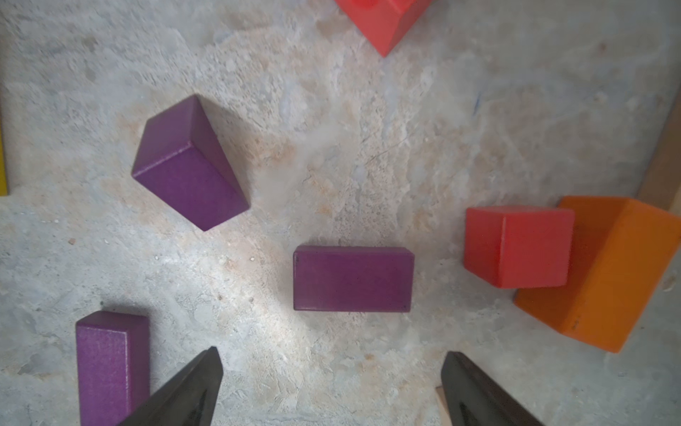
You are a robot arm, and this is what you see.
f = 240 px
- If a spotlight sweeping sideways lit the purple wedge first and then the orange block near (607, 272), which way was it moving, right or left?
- right
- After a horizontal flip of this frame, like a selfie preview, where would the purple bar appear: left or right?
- right
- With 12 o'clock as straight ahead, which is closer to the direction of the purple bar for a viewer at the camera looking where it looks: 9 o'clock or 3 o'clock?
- 9 o'clock
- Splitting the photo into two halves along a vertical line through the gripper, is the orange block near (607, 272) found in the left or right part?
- right
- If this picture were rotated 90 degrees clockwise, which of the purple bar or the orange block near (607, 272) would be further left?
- the purple bar
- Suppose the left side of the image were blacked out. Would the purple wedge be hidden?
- yes
